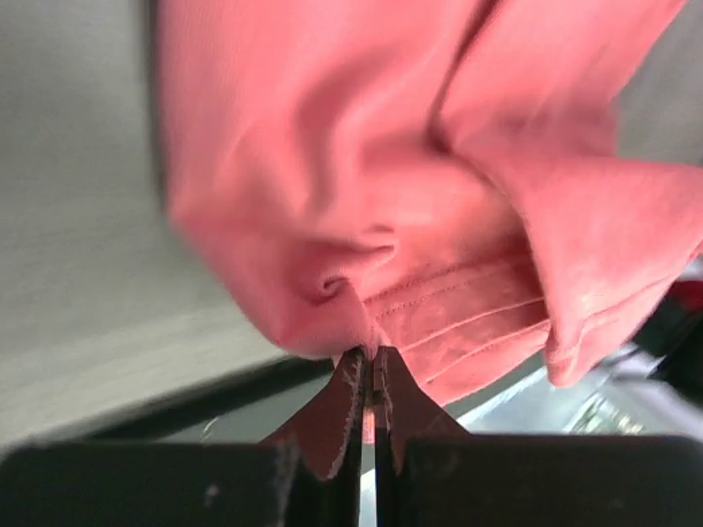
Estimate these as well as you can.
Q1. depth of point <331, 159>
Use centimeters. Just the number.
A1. 14.1

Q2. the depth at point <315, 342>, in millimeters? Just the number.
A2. 140

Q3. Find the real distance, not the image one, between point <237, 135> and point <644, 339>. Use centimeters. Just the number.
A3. 42.6

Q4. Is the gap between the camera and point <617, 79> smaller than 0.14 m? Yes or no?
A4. no

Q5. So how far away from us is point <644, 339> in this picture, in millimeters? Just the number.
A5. 433

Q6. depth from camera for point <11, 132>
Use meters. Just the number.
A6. 0.098

